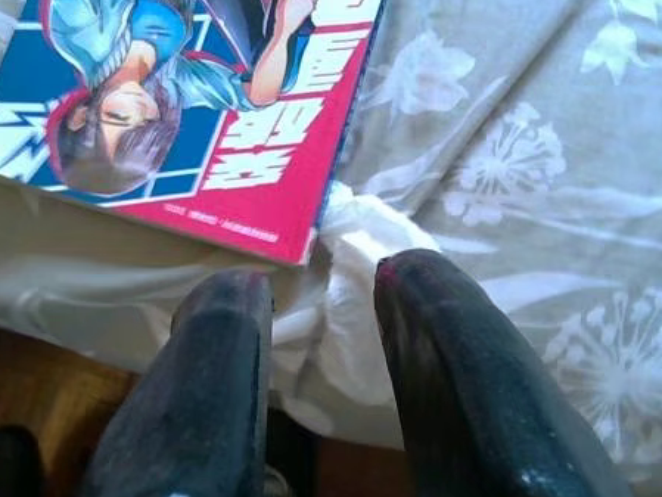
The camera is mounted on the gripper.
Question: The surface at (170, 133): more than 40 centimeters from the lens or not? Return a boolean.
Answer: False

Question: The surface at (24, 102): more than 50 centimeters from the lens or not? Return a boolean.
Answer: False

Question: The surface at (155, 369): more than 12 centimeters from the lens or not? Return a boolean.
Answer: False

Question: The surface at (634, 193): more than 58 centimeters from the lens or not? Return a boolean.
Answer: False

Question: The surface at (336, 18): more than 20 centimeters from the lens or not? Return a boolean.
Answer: True

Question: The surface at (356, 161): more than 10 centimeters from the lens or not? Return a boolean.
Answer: True

